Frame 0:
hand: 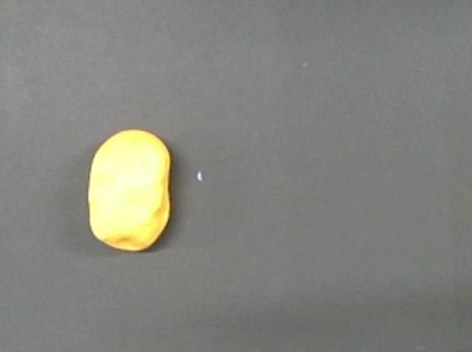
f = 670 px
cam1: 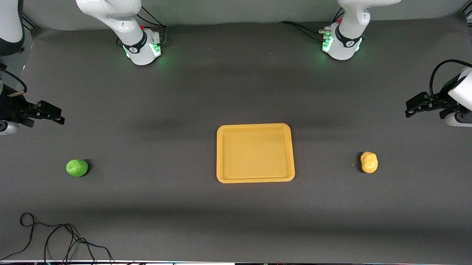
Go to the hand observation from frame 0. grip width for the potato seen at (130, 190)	62 mm
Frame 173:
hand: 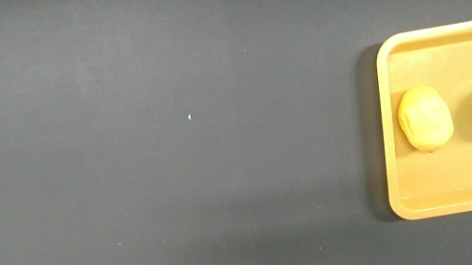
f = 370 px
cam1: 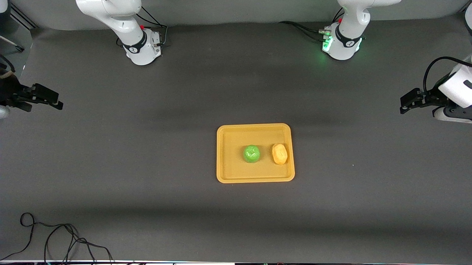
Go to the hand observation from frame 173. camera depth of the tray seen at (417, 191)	543 mm
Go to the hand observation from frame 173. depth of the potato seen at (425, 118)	472 mm
